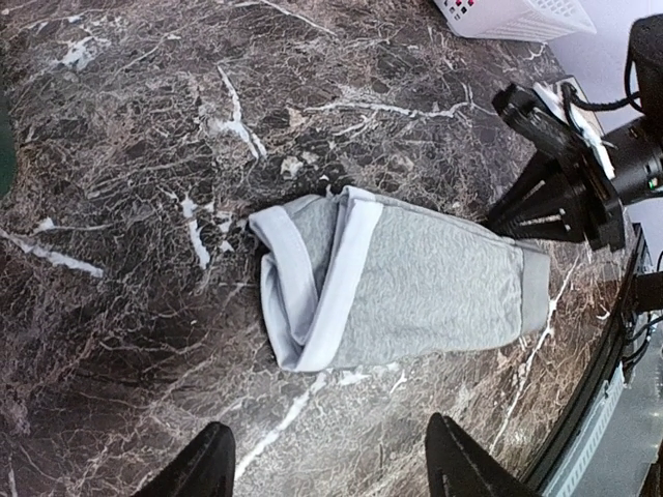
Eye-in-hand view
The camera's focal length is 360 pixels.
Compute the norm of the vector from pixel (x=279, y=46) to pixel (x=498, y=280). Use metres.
Close to 0.238m.
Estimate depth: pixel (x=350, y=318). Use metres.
0.194m or so.
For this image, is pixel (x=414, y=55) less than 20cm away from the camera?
No
